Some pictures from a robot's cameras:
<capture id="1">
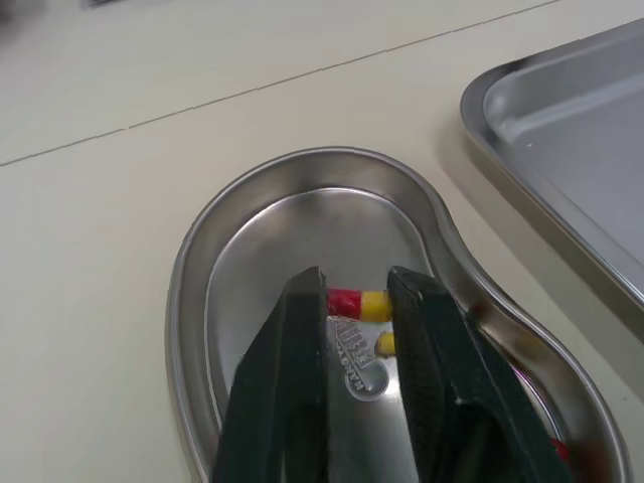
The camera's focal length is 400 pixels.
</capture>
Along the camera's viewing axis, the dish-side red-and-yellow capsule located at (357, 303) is 13.4cm out.
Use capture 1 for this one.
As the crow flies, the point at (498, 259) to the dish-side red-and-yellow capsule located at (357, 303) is 6.5cm.
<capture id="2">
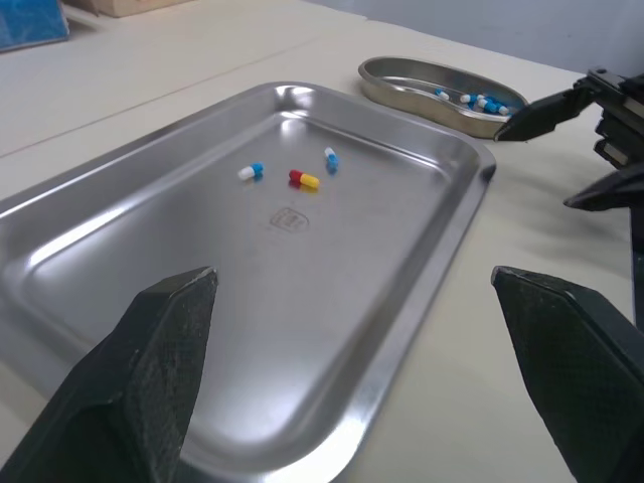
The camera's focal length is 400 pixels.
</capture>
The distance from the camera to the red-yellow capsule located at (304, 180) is 27.4cm.
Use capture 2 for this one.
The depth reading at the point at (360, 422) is 13.7cm.
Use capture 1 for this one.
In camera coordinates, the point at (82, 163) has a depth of 22.3cm.
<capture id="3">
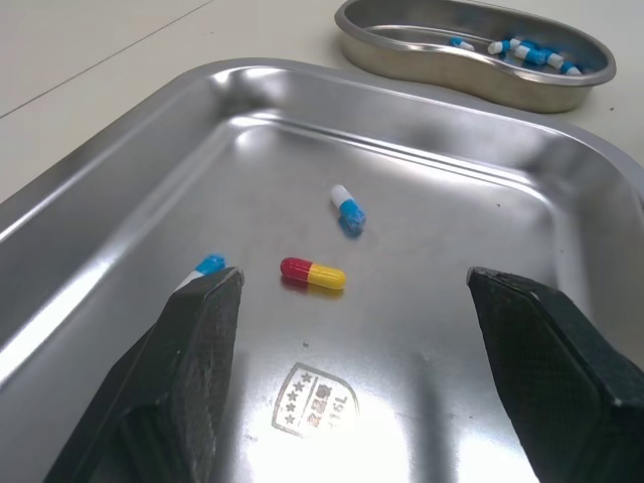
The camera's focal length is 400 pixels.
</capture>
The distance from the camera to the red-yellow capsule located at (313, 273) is 13.3cm.
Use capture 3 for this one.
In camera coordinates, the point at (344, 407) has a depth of 10.8cm.
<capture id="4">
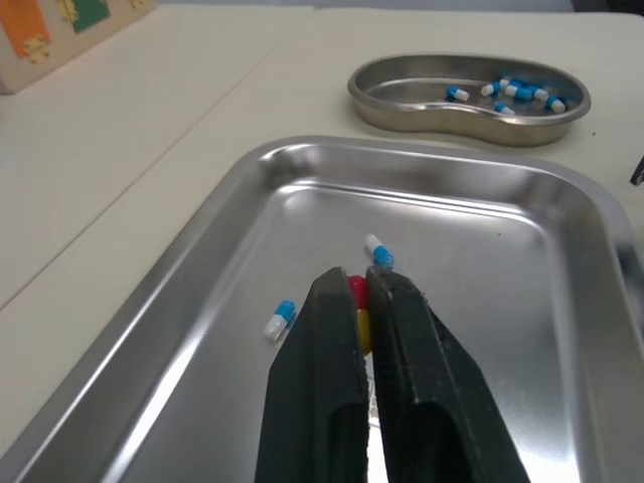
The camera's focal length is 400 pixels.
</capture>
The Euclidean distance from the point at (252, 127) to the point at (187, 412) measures 22.5cm.
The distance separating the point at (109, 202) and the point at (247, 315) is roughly 13.9cm.
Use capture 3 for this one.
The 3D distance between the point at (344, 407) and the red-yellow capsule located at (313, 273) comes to 4.4cm.
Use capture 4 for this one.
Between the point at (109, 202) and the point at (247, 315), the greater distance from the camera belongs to the point at (109, 202).
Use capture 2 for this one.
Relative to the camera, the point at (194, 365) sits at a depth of 8.3cm.
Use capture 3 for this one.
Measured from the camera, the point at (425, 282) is 13.9cm away.
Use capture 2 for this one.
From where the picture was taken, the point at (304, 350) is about 17.6cm away.
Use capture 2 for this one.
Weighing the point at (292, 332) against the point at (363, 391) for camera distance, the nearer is the point at (363, 391).
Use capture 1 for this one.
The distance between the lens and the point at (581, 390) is 10.8cm.
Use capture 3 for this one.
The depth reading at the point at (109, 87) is 21.6cm.
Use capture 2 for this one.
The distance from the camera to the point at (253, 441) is 14.3cm.
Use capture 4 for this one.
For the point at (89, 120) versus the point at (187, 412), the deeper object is the point at (89, 120).
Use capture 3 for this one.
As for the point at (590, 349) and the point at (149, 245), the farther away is the point at (149, 245).
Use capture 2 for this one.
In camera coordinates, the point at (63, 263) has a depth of 19.7cm.
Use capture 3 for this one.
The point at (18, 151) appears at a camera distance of 17.3cm.
